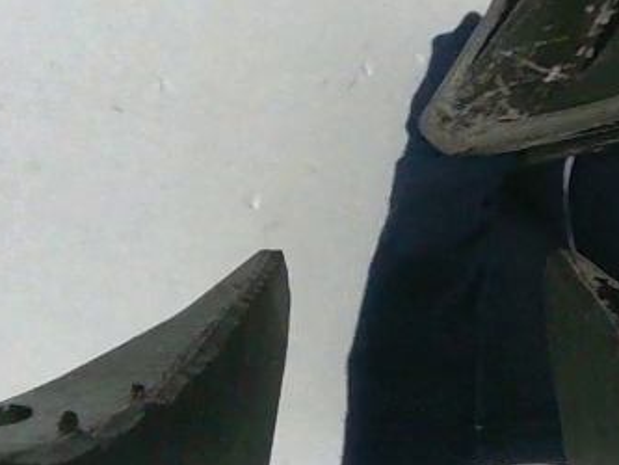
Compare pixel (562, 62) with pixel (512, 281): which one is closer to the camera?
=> Pixel (562, 62).
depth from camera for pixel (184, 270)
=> 7.4 inches.
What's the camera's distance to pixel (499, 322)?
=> 6.9 inches.
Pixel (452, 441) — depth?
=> 6.9 inches.
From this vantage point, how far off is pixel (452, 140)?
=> 6.5 inches.
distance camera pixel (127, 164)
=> 7.4 inches.
